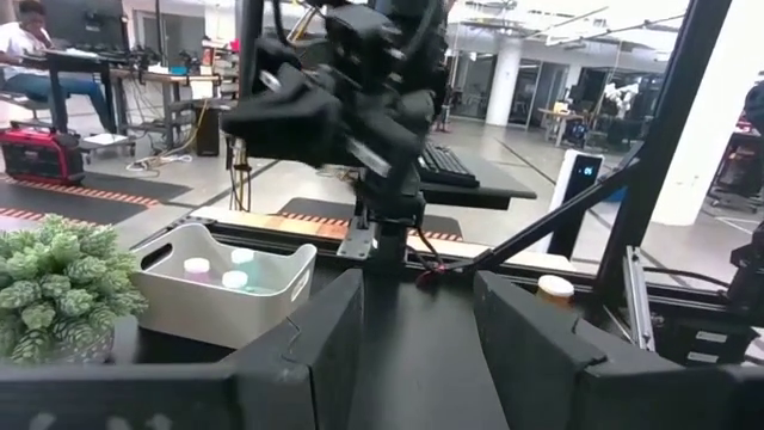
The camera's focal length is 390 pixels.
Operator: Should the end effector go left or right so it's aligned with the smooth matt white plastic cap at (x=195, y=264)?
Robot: left
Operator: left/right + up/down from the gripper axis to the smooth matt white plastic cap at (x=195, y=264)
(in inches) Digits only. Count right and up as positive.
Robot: -9.4, -6.0
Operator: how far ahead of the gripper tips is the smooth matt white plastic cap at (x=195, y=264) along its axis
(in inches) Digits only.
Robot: 12.4
